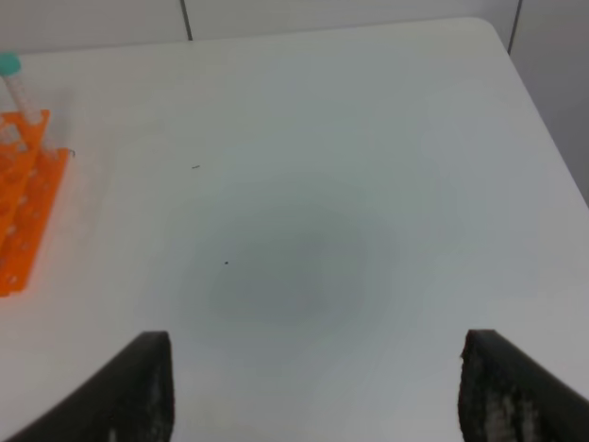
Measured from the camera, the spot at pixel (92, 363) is 10.8cm away.
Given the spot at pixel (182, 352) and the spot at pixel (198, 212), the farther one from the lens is the spot at pixel (198, 212).
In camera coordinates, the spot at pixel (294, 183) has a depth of 52.4cm.
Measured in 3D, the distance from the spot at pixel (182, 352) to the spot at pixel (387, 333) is 14.9cm.
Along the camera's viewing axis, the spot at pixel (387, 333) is 41.8cm out.
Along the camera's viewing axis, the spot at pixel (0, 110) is 60.8cm out.
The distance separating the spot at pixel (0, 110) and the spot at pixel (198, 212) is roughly 26.7cm.
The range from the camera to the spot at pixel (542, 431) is 10.6cm.
